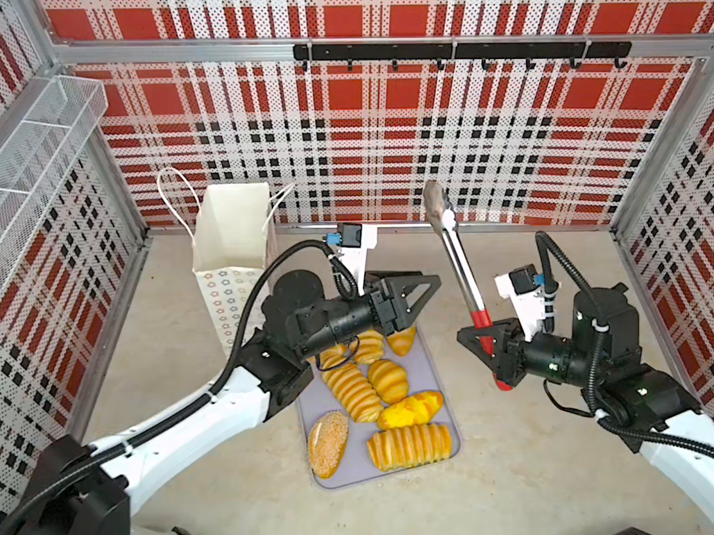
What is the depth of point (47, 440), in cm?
91.8
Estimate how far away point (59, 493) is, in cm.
46.3
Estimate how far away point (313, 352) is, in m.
0.630
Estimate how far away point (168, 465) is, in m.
0.473
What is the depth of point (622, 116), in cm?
104.4
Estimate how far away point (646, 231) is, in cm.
118.3
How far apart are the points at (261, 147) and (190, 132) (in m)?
0.149
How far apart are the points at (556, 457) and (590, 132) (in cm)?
66.7
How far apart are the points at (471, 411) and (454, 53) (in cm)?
64.4
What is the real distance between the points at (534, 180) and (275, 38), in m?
0.662
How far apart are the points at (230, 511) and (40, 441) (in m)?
0.372
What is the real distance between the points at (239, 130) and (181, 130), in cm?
11.9
